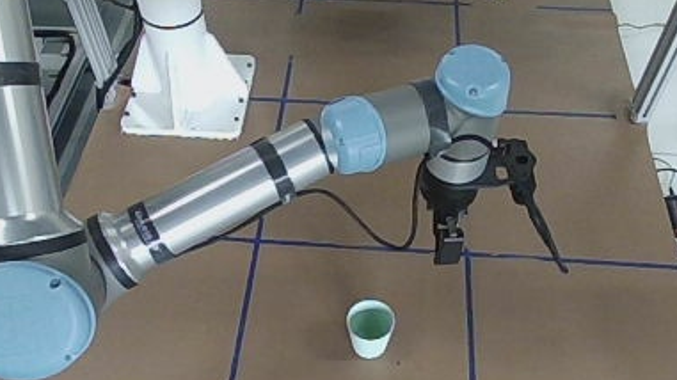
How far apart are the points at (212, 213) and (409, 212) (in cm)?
60.3
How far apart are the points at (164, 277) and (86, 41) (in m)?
0.54
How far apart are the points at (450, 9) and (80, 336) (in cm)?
141.3
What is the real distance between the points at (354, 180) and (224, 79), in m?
0.38
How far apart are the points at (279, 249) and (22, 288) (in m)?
0.69
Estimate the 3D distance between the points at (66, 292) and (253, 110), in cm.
95.2
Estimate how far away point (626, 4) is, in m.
1.87
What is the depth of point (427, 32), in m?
1.63
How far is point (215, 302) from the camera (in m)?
1.18
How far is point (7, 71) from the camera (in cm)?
56.5
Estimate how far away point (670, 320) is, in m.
1.15
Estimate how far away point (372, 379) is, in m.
1.09
